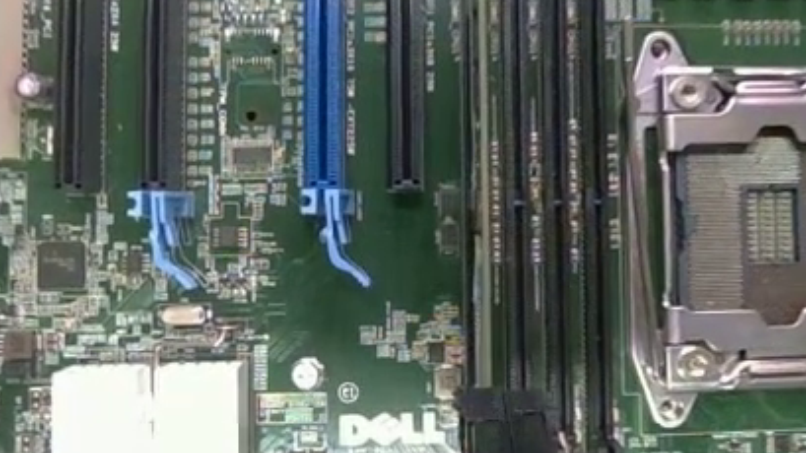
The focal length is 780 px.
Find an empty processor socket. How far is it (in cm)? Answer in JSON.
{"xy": [771, 223], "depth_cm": 20.4}
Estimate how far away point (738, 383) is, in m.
0.200
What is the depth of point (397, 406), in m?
0.198
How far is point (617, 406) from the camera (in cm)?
20.1
